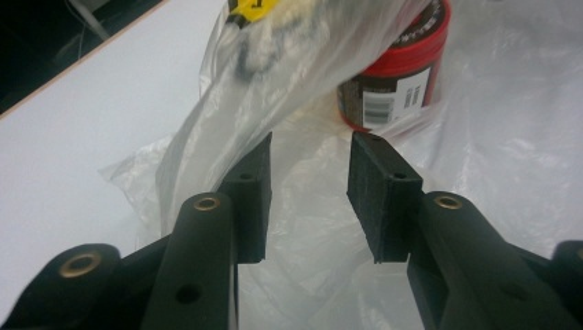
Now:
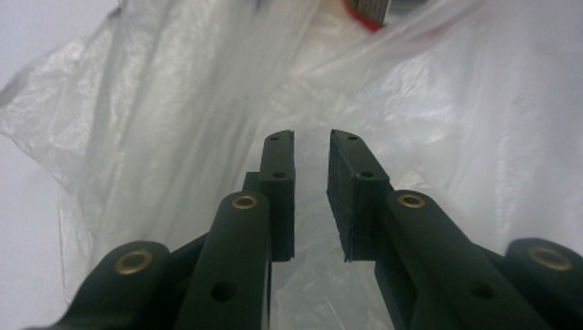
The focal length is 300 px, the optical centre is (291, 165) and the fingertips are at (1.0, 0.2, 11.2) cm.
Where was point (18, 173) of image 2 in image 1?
[111, 218]
